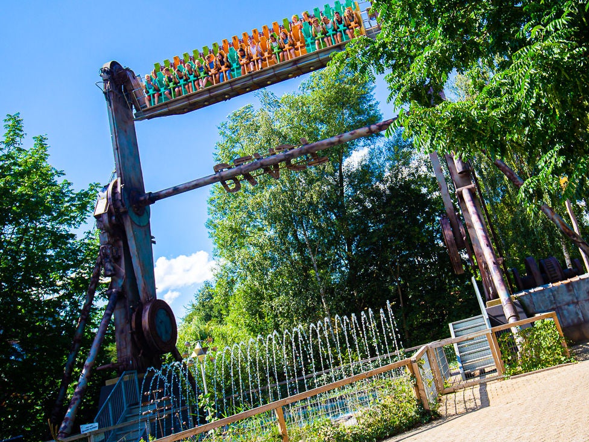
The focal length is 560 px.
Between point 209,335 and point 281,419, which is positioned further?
point 209,335

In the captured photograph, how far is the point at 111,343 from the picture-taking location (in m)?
26.8

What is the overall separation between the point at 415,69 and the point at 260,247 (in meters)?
23.0

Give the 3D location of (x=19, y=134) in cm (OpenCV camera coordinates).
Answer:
(-1111, -360, 2401)

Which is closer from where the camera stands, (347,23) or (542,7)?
(542,7)

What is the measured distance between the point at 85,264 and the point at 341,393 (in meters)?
16.8

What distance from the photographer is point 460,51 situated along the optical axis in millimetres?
5990

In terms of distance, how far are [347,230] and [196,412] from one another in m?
15.7

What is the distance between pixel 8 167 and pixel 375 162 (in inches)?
710

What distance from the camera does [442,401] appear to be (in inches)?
421

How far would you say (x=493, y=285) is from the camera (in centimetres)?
1474

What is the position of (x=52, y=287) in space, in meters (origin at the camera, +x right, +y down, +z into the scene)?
(-9.03, 2.42, 22.58)

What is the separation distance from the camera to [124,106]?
19099 millimetres

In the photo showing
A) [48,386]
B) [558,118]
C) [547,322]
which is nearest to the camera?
[558,118]

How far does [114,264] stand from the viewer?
1792 centimetres

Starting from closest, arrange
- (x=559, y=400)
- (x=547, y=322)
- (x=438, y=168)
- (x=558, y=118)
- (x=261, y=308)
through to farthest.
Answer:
(x=558, y=118) < (x=559, y=400) < (x=547, y=322) < (x=438, y=168) < (x=261, y=308)

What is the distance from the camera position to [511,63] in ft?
17.9

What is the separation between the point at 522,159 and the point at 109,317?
1389 cm

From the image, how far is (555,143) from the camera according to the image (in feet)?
18.5

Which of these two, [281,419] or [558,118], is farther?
[281,419]

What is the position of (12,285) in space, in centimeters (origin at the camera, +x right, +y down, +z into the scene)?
(-977, 219, 2105)

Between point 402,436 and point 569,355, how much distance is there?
5.31 meters

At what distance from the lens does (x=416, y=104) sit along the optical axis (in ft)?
20.9
